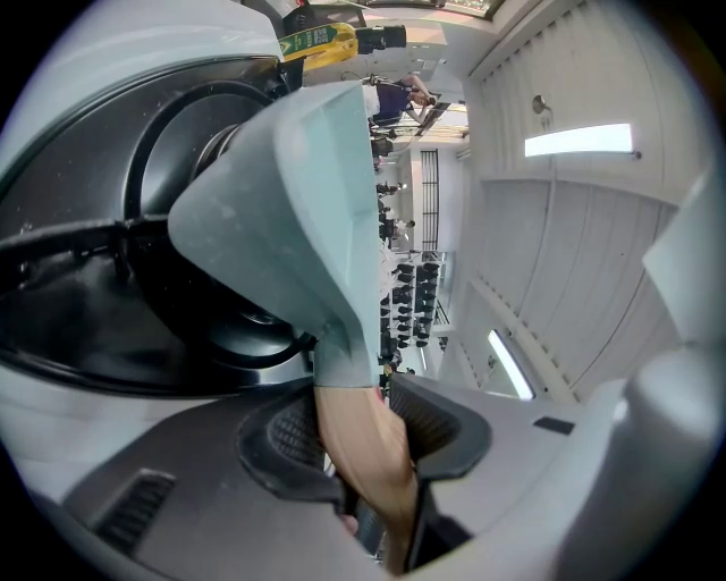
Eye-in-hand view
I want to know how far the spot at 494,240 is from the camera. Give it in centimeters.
about 251.1 cm

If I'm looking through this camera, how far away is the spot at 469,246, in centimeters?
about 305.5 cm

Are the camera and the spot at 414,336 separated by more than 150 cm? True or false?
true

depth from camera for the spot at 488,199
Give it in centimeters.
about 241.5 cm

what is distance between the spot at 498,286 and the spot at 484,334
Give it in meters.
about 0.977 m

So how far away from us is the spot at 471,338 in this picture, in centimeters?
about 338.7 cm

